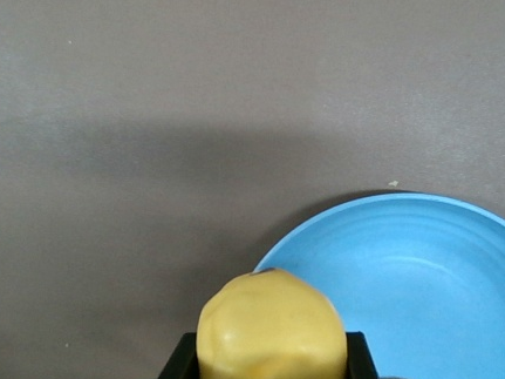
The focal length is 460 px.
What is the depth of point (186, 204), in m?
0.27
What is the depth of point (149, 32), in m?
0.26
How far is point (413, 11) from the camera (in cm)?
24.9
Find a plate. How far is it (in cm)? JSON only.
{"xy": [464, 305], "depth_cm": 25.5}
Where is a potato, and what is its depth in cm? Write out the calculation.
Pixel: (268, 370)
Edges: (199, 369), (346, 369)
Apparent size = 346 - 199 = 147 px
Actual size ~ 4.2 cm
Distance = focal length * actual size / apparent size = 460 * 4.2 / 147 = 13.1 cm
